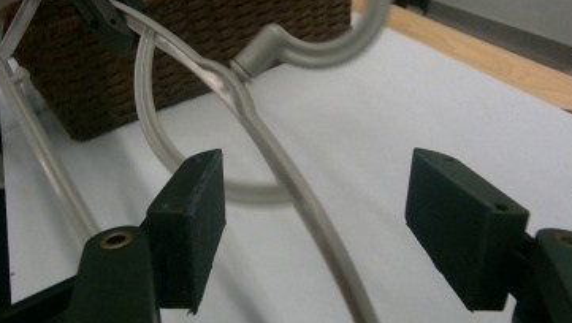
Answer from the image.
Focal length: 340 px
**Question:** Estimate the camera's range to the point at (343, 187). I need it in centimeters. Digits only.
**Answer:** 30.0

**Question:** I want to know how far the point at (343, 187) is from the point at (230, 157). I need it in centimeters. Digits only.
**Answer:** 11.2

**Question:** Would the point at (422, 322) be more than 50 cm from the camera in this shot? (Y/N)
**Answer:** N.

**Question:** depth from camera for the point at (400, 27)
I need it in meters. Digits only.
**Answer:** 0.506

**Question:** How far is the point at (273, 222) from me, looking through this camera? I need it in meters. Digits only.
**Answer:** 0.283

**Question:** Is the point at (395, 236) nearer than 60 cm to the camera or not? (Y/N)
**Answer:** Y.

